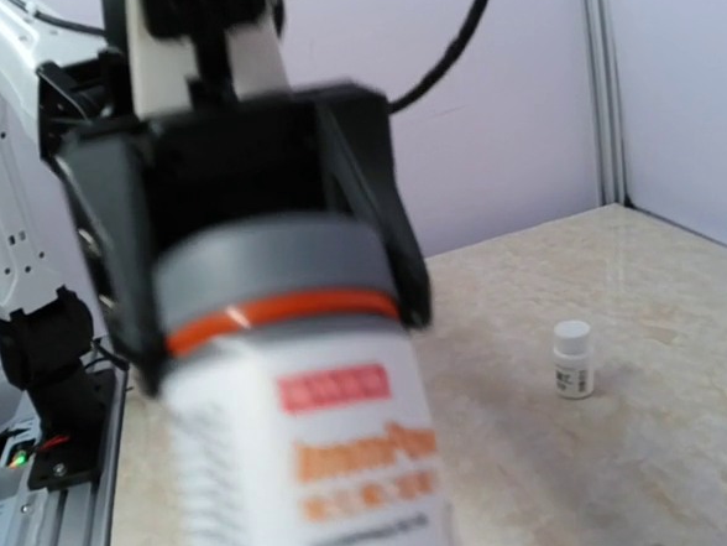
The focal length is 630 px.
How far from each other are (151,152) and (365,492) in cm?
12.4

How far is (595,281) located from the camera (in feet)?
2.246

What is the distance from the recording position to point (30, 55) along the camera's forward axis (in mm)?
303

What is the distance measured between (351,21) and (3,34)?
51.6 cm

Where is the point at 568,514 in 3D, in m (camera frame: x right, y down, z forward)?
(0.135, 0.159, 0.392)

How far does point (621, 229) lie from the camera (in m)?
0.804

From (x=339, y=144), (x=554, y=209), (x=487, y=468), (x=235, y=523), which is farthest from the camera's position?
(x=554, y=209)

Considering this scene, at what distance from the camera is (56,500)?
49.2cm

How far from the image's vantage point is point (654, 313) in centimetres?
59.5

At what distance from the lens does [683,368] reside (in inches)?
19.93

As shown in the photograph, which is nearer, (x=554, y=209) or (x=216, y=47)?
(x=216, y=47)

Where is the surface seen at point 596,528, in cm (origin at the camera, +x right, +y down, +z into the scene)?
(14.9, 16.3, 37.5)

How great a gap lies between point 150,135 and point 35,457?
0.491 m

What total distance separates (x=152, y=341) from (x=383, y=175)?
7.4 cm

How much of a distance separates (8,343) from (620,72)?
2.782 ft

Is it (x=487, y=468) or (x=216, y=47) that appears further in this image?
(x=487, y=468)

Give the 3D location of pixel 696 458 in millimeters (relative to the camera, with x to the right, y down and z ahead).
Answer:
(237, 131, 408)

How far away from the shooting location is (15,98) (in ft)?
1.063

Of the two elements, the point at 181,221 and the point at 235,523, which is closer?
the point at 235,523

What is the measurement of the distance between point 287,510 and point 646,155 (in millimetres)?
898

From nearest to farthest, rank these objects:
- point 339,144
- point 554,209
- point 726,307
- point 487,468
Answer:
point 339,144 < point 487,468 < point 726,307 < point 554,209

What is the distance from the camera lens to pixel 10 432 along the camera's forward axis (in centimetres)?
61.0

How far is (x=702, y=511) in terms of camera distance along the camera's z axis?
36.4 centimetres
